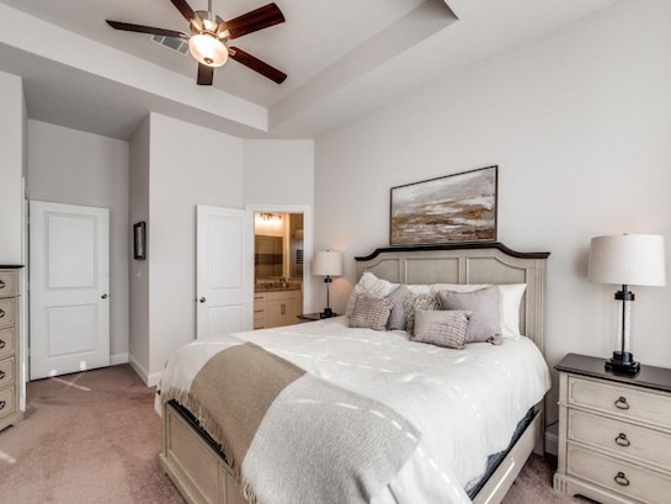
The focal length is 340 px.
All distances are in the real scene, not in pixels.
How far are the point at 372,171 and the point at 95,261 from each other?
141 inches

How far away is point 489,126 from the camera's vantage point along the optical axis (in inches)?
110

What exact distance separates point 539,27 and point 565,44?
221 millimetres

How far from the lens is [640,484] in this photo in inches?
63.9

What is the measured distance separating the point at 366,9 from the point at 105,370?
4.78 metres

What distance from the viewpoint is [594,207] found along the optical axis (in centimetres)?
221

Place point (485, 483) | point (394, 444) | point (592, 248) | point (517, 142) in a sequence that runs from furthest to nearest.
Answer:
point (517, 142) → point (592, 248) → point (485, 483) → point (394, 444)

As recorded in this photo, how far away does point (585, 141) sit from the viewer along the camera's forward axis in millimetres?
2259

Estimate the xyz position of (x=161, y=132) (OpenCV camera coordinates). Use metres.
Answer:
(-1.90, -1.31, 3.96)

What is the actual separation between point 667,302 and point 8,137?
16.4 ft

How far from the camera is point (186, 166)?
414 cm

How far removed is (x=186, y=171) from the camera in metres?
4.14

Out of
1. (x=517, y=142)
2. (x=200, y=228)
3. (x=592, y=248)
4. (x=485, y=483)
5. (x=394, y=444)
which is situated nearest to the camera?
(x=394, y=444)

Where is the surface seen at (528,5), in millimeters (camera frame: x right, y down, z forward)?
(1271, -1610, 2222)

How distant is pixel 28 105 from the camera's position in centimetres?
376

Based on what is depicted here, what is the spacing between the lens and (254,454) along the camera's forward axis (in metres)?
1.25

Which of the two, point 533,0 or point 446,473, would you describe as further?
point 533,0

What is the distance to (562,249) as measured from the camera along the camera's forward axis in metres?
2.35

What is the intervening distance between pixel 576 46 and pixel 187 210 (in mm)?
3954

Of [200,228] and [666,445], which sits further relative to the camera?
[200,228]

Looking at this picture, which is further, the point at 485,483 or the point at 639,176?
the point at 639,176

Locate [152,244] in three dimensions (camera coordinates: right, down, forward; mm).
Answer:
(-1986, -73, 3880)

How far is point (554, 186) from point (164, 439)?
10.2ft
